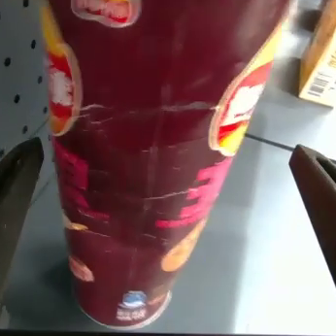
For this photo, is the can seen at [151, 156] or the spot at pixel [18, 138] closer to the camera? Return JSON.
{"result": "can seen at [151, 156]"}
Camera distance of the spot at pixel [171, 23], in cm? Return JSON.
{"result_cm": 7}
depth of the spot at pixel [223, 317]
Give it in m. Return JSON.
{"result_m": 0.19}
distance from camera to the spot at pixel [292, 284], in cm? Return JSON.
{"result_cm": 21}
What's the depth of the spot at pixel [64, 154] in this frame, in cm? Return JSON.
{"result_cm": 10}
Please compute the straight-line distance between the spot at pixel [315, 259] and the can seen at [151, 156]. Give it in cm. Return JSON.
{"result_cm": 18}
